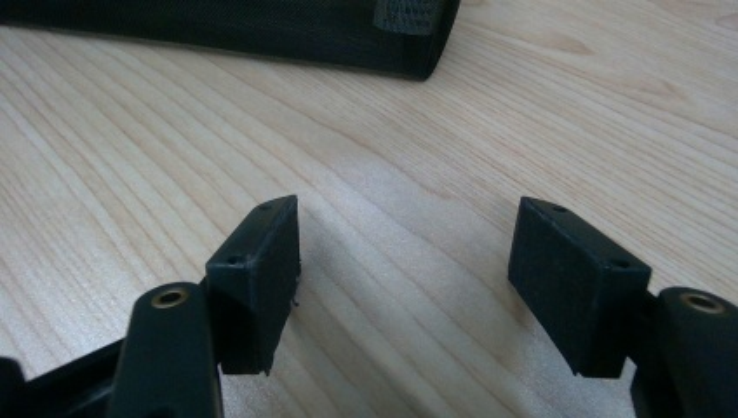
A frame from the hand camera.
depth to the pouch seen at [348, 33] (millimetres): 132
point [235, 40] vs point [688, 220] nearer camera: point [688, 220]
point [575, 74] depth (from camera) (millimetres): 145
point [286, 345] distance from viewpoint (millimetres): 97
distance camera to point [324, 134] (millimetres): 131
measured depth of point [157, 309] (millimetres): 60
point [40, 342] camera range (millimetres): 97
